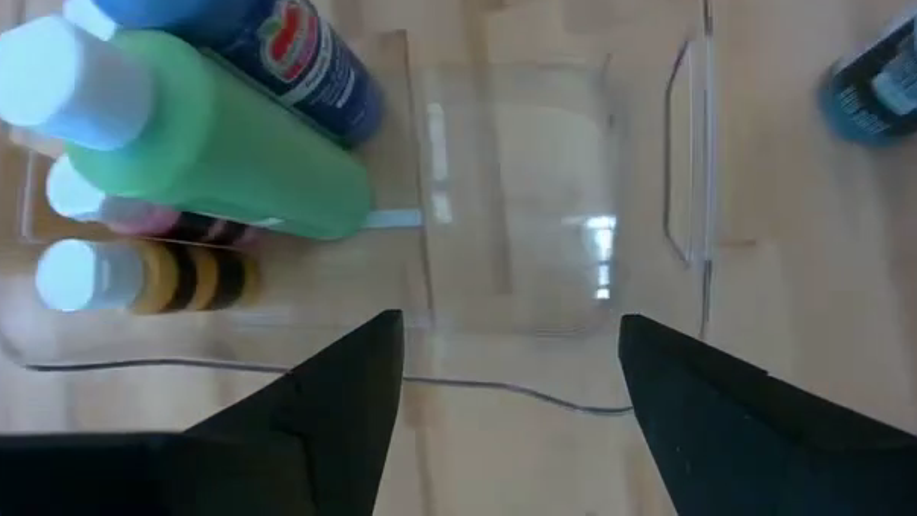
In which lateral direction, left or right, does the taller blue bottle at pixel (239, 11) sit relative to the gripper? left
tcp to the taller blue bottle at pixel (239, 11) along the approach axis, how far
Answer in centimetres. 6.6
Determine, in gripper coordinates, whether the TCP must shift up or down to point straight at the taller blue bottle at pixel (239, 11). up
